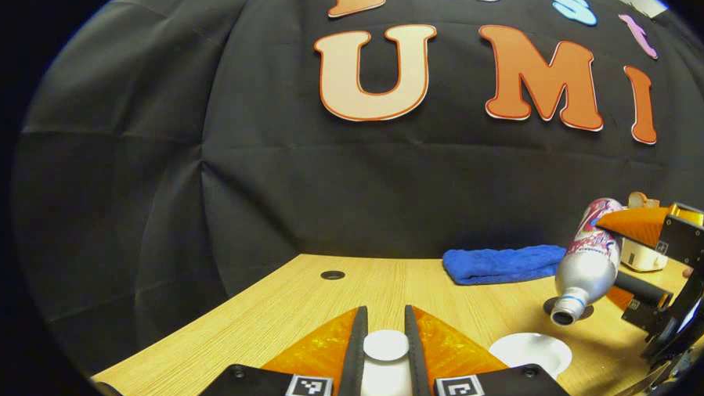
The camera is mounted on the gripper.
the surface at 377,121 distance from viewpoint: 59.1 cm
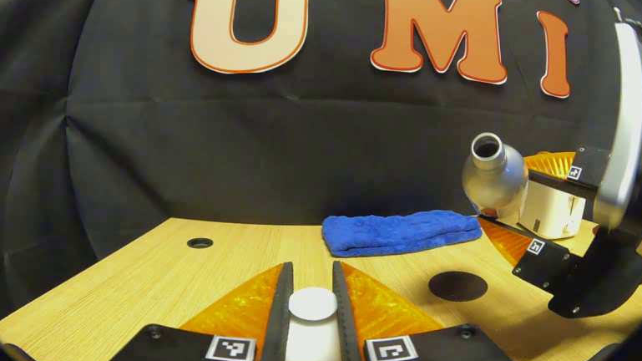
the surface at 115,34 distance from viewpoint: 43.2 cm
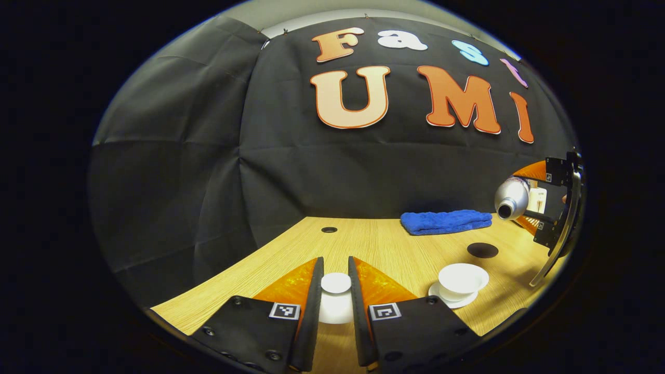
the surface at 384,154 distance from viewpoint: 58.2 cm
